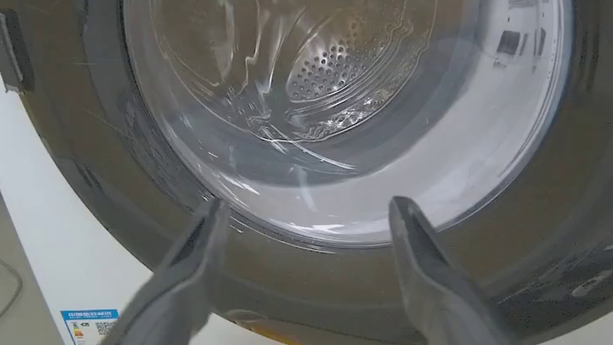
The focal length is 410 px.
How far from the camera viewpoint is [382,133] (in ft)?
1.481

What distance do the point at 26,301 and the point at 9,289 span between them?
2.08 inches

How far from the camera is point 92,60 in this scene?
33.2 cm

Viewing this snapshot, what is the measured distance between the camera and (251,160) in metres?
0.442

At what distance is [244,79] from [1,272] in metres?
0.669

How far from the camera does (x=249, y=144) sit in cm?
44.2

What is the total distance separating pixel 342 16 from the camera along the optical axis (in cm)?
40.2

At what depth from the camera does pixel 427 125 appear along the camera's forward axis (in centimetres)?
43.6

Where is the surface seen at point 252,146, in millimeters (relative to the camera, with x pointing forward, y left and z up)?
(443, 60, 27)

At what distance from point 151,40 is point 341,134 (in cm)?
21.3

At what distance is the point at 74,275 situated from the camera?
1.562ft

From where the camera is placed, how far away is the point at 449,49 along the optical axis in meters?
0.408

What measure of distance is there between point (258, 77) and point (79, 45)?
6.45 inches

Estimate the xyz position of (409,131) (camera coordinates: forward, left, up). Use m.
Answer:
(0.444, -0.112, 0.044)

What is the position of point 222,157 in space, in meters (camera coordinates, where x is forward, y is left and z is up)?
(0.428, 0.089, 0.015)

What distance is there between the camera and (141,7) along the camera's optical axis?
1.130ft

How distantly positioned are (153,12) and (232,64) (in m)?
0.086
